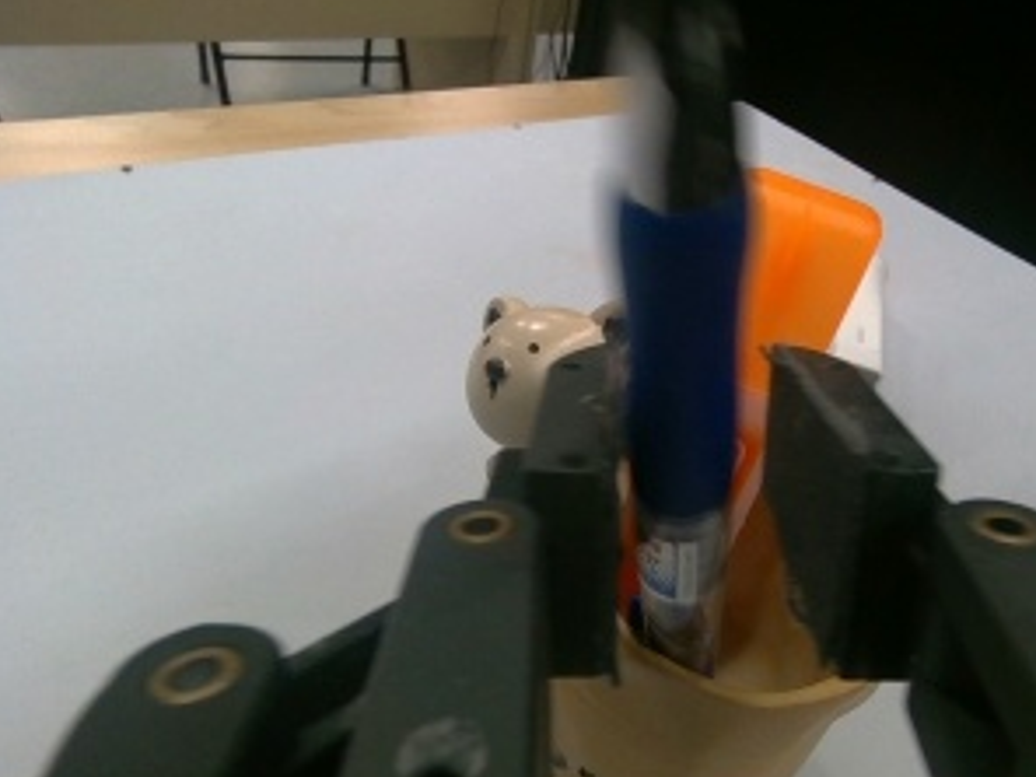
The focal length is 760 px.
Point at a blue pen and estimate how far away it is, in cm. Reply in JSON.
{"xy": [684, 201], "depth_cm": 7.2}
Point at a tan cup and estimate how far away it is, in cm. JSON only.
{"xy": [684, 743], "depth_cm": 11.5}
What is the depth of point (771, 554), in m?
0.17
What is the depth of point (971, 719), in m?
0.07
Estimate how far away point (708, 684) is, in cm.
10.7
